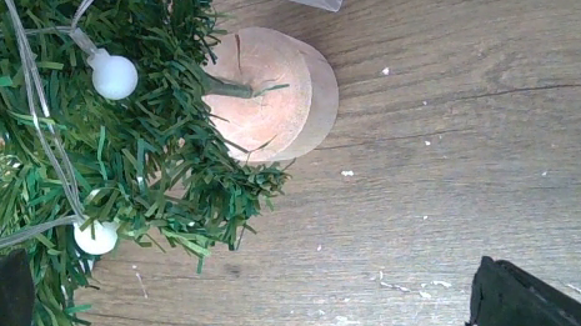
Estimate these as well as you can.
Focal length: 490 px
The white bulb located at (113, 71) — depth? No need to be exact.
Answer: The depth is 17 cm.
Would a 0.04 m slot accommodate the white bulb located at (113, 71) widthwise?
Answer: Yes.
